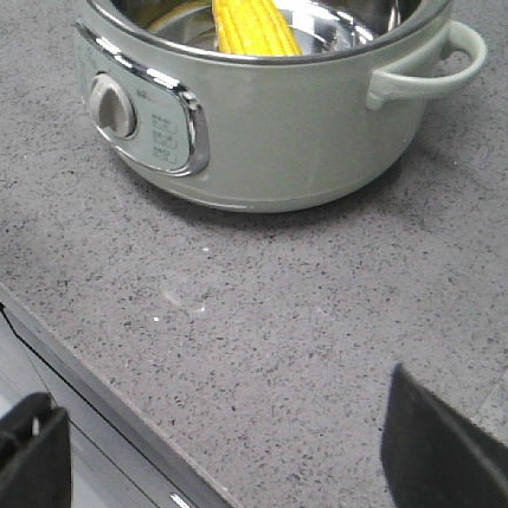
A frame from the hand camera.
How far away along the pointing direction is the knob seen at x=111, y=109 from the gripper fingertips in inches? Return JSON. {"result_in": 10.3}
Is the robot's tool lined up with the yellow corn cob seen at x=254, y=29, allowing 1.9 in of error? Return JSON. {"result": false}
how much up/down does the arm need to go, in the gripper's own frame, to face the knob seen at x=111, y=109 straight on
I need it in inches. Return JSON. Positive means down. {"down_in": -1.5}
What forward distance along the gripper's axis separates the fingertips from the pot seen at x=240, y=133 in inches? Return JSON. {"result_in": 9.3}
So if I just push forward from here, do I pass within 2 in of the pot seen at x=240, y=133? Return JSON. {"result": true}
How far past the fingertips, in the pointing direction, is the yellow corn cob seen at x=254, y=29 in inches? Return JSON. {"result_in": 12.4}
